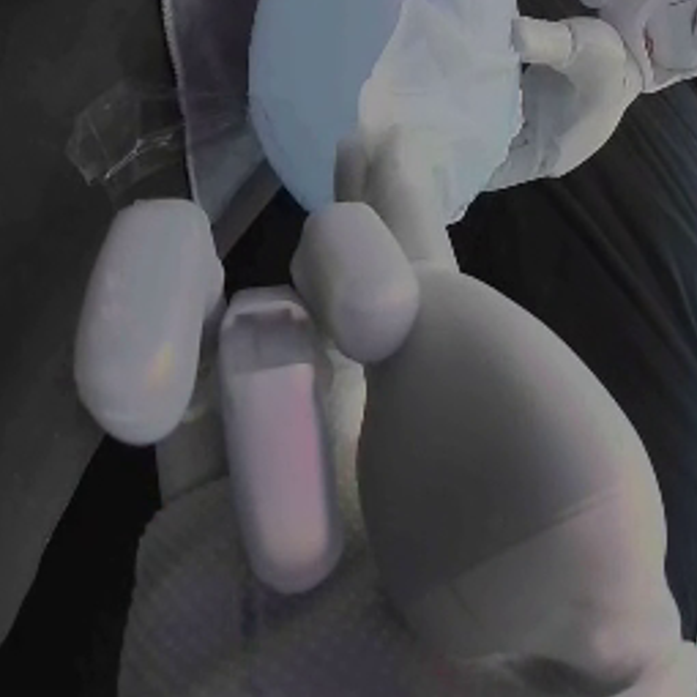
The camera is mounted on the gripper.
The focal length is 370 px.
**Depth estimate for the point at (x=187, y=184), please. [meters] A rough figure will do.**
0.25 meters

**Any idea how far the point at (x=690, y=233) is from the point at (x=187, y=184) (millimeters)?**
1895 millimeters

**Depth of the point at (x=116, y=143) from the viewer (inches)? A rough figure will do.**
7 inches

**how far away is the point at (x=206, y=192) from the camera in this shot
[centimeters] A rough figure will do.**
27 centimeters

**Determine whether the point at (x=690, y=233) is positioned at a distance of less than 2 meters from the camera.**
yes

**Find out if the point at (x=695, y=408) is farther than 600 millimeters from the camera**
yes

